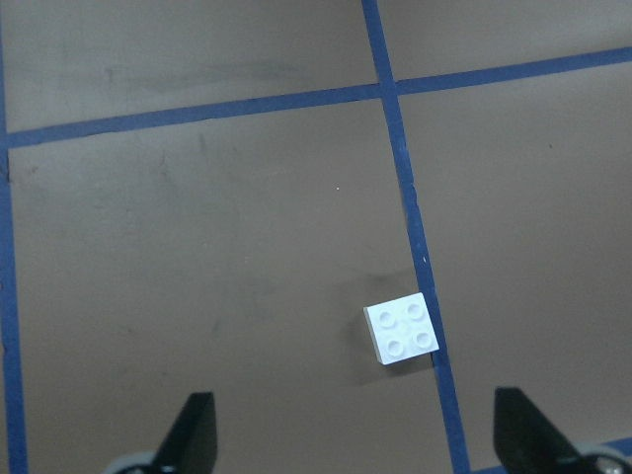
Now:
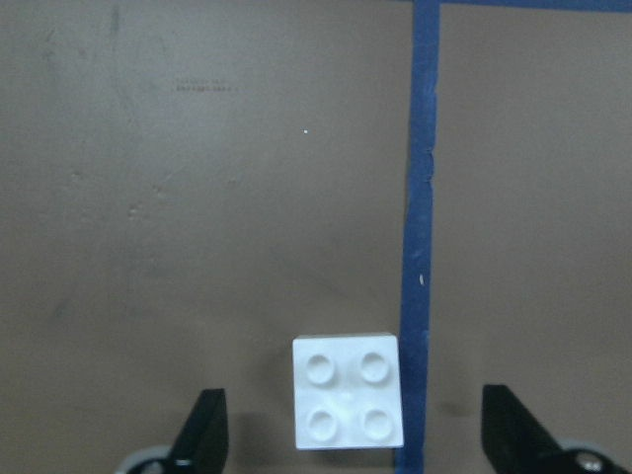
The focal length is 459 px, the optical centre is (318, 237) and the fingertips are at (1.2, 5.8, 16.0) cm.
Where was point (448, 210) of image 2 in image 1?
[430, 217]
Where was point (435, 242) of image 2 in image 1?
[427, 236]
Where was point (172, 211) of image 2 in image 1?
[270, 252]
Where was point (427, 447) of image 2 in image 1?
[449, 350]
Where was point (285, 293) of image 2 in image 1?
[349, 285]
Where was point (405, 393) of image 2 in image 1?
[432, 322]
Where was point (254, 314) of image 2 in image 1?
[333, 301]
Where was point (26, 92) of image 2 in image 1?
[157, 199]
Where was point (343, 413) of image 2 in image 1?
[404, 339]
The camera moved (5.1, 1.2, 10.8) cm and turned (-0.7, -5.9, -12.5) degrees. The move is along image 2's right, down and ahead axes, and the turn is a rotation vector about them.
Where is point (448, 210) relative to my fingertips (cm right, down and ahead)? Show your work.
Same point in image 1: (430, 217)
Lens distortion: small
Corrected for the turn = (430, 217) rotated by (0.7, 5.9, 12.5) degrees = (484, 241)
Parallax in x = 484 − 448 = 36 px
Pixels from centre = 484 − 318 = 166 px
Depth = (focal length × move right − pixels from centre × move ahead) / parallax = (459 × 5.1 − 166 × 10.8) / 36 = (2340.9 − 1792.8) / 36 = 548.1 / 36 = 15.2 cm
Right of the camera = (x − centre x) × depth / focal length = (448 − 318) × 15.2 / 459 = 4.3 cm
Down from the camera = (y − centre y) × depth / focal length = (210 − 237) × 15.2 / 459 = -0.9 cm
From the fingertips = (right, down, depth) − fingertips = (4.3, -0.9, 15.2) − (1.2, 5.8, 16.0) = (3.1, -6.7, -0.8) cm
Between the fingers? no
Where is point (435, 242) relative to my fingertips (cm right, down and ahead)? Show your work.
Same point in image 1: (427, 236)
Lens distortion: small
Corrected for the turn = (427, 236) rotated by (0.7, 5.9, 12.5) degrees = (476, 260)
Parallax in x = 476 − 435 = 41 px
Pixels from centre = 476 − 318 = 158 px
Depth = (focal length × move right − pixels from centre × move ahead) / parallax = (459 × 5.1 − 158 × 10.8) / 41 = (2340.9 − 1706.4) / 41 = 634.5 / 41 = 15.5 cm
Right of the camera = (x − centre x) × depth / focal length = (435 − 318) × 15.5 / 459 = 4.0 cm
Down from the camera = (y − centre y) × depth / focal length = (242 − 237) × 15.5 / 459 = 0.2 cm
From the fingertips = (right, down, depth) − fingertips = (4.0, 0.2, 15.5) − (1.2, 5.8, 16.0) = (2.8, -5.6, -0.5) cm
Between the fingers? no
